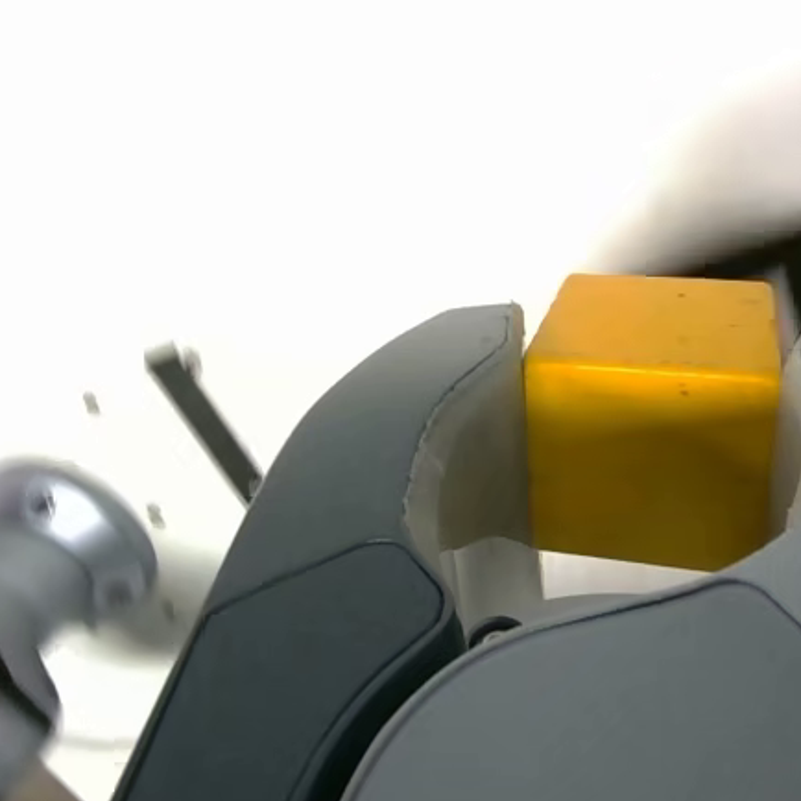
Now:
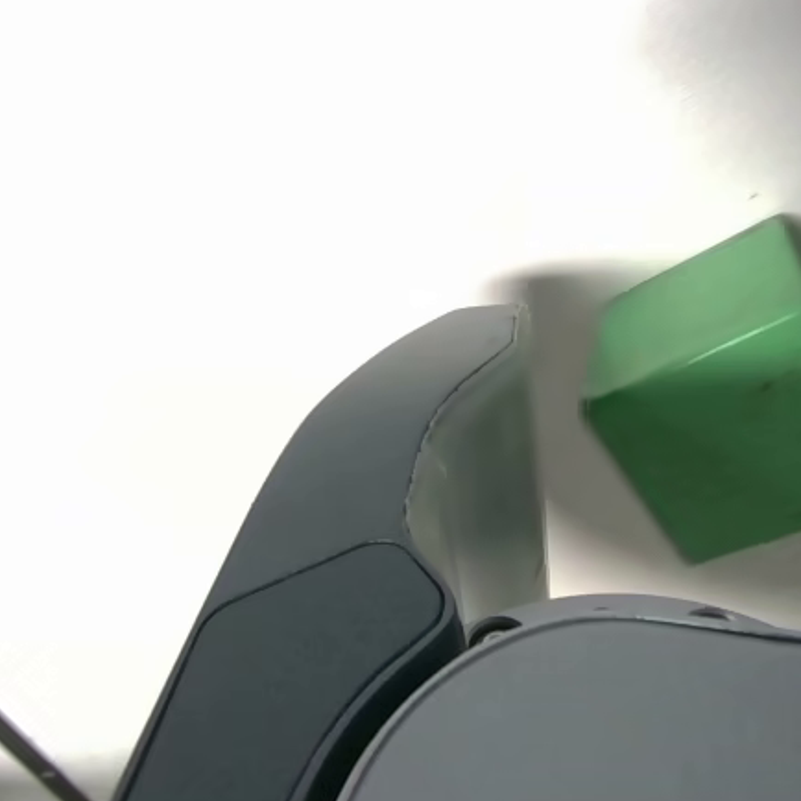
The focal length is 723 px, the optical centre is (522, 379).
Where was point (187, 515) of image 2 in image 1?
[442, 90]
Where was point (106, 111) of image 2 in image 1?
out of view
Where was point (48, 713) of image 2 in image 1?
[268, 402]
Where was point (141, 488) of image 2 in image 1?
[403, 67]
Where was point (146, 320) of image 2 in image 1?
out of view
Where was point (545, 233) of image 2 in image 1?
out of view
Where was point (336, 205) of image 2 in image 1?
out of view
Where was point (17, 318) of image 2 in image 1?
out of view
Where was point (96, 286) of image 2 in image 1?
out of view
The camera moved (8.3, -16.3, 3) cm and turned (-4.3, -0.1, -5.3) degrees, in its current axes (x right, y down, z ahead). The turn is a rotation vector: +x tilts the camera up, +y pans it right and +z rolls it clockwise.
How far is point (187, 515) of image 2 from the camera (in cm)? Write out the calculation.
Same point in image 1: (442, 90)
Lens distortion: small
Corrected for the turn = (442, 90) rotated by (4.3, 0.1, 5.3) degrees = (471, 19)
Parallax in y = 19 - 515 = -496 px
Pixels from centre = 19 - 379 = -360 px
Depth = (focal length * move down - pixels from centre * move ahead) / parallax = (723 * (-16.3) - (-360) * 3) / (-496) = (-11784.9 - (-1080)) / (-496) = -10704.9 / (-496) = 21.6 cm
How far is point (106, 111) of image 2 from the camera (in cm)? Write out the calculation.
Same point in image 1: out of view, so can't triangulate
Depth by eye ≈ 15.1 cm
